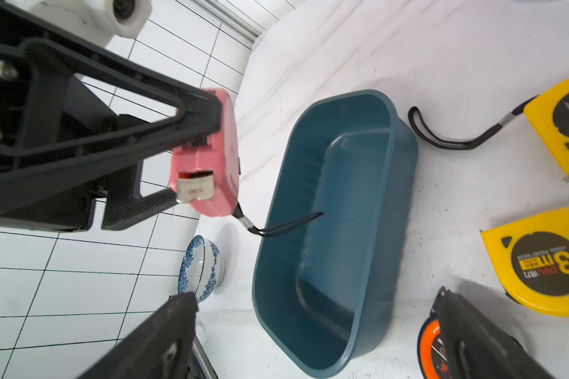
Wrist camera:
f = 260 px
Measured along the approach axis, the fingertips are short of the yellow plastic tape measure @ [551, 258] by 0.056 metres.
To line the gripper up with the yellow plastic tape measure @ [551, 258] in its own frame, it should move 0.141 metres to the right and 0.034 metres down.
